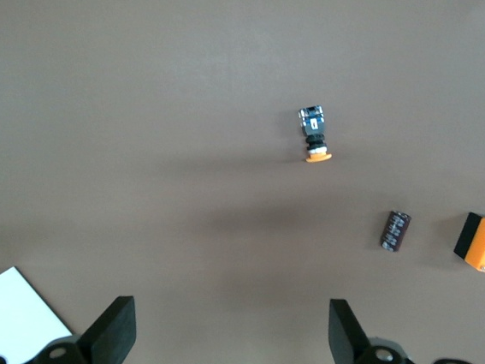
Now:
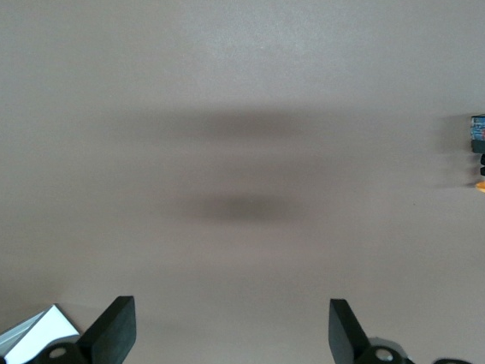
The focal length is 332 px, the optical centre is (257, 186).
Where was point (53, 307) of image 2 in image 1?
[12, 268]
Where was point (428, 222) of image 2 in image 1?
[283, 188]
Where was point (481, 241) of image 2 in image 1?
[324, 201]
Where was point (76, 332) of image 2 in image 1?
[32, 289]
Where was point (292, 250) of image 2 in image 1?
[188, 214]
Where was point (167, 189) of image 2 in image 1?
[94, 173]
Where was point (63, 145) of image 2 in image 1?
[19, 144]
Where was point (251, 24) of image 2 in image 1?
[141, 57]
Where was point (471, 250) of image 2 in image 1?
[319, 209]
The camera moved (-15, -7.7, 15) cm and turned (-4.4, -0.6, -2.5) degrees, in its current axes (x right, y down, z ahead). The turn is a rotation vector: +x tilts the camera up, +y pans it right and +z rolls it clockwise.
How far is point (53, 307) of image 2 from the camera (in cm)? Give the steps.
Same point in image 1: (12, 268)
Lens distortion: small
With the camera's turn undone = (12, 268) rotated by (4.4, 0.6, 2.5) degrees = (18, 231)
Parallax in y = 231 − 307 = -76 px
Pixels from centre = 231 − 186 = 45 px
Depth = (focal length × move down − pixels from centre × move ahead) ÷ parallax = (332 × (-7.7) − 45 × 15) ÷ (-76) = (-2556.4 − 675) ÷ (-76) = -3231.4 ÷ (-76) = 42.5 cm
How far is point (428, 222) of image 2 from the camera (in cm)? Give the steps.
Same point in image 1: (283, 188)
Lens distortion: small
With the camera's turn undone = (283, 188) rotated by (4.4, 0.6, 2.5) degrees = (287, 164)
Parallax in x = 287 − 428 = -141 px
Pixels from centre = 287 − 257 = 30 px
Depth = (focal length × move right − pixels from centre × move ahead) ÷ parallax = (332 × (-15) − 30 × 15) ÷ (-141) = (-4980 − 450) ÷ (-141) = -5430 ÷ (-141) = 38.5 cm
